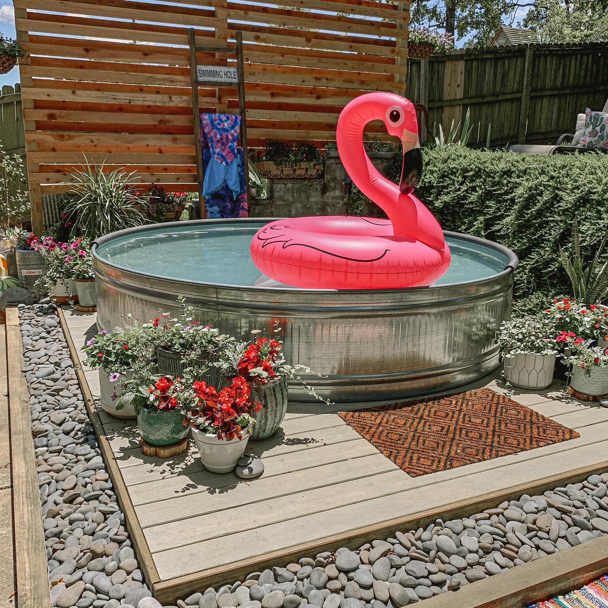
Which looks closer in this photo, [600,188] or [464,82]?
[600,188]

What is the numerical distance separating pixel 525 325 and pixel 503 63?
328 inches

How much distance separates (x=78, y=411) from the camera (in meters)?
3.68

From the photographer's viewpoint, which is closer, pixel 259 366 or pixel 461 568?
pixel 461 568

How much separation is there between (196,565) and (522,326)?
2.77m

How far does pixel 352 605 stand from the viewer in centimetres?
215

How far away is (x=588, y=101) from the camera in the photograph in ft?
37.8

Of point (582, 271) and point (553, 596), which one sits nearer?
point (553, 596)

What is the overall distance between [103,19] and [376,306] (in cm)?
625

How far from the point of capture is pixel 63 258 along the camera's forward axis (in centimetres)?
585

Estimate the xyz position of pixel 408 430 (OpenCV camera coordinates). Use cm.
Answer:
(61, 73, 336)

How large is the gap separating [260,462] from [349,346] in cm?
103

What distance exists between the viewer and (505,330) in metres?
4.05

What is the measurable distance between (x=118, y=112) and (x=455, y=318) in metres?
5.93

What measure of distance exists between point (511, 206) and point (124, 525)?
4.44 metres

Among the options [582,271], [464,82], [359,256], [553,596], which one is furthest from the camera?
[464,82]

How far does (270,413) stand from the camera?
311 cm

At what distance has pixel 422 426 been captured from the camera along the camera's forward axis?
3.40 metres

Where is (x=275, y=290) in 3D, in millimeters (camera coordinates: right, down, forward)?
(-178, -84, 3543)

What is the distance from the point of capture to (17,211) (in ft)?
26.3

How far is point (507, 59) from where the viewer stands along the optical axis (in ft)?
34.8

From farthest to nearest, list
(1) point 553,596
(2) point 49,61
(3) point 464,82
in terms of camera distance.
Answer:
(3) point 464,82 > (2) point 49,61 > (1) point 553,596

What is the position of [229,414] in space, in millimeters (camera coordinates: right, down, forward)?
(-358, 529, 2750)
